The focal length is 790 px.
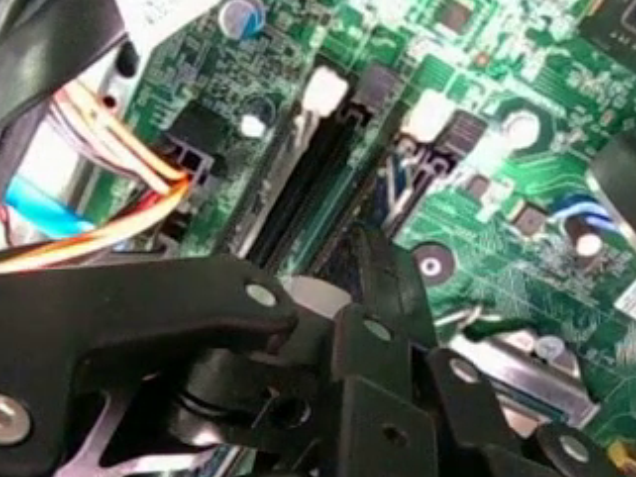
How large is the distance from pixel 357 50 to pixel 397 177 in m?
0.028

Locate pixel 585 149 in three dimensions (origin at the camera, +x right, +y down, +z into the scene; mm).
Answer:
(60, -20, 179)

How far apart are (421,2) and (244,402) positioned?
96 mm

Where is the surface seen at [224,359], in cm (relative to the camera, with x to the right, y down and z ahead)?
(-1.3, 1.7, 10.8)

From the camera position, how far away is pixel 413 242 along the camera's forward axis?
192 millimetres

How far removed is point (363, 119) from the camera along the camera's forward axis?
16.3cm

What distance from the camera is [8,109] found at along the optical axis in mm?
109

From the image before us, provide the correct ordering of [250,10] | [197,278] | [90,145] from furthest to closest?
[250,10]
[90,145]
[197,278]

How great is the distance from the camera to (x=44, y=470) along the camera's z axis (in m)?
0.070

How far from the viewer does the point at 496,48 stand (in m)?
0.171

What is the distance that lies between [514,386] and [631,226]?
8.4 cm

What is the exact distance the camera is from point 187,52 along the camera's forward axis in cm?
17.2

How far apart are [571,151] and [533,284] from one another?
34mm

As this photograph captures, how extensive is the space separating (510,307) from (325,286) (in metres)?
0.073

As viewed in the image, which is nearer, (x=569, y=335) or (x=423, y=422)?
(x=423, y=422)

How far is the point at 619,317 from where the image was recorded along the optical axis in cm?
19.8

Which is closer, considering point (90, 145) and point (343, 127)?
point (90, 145)

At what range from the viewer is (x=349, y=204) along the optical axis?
0.591 ft

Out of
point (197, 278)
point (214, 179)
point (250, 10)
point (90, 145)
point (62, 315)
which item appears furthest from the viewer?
point (214, 179)

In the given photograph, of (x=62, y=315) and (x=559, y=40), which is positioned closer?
(x=62, y=315)

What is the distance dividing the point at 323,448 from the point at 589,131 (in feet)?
0.380

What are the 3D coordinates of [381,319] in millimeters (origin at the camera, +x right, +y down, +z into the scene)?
(11, 14, 130)

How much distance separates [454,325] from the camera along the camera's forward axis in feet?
0.648
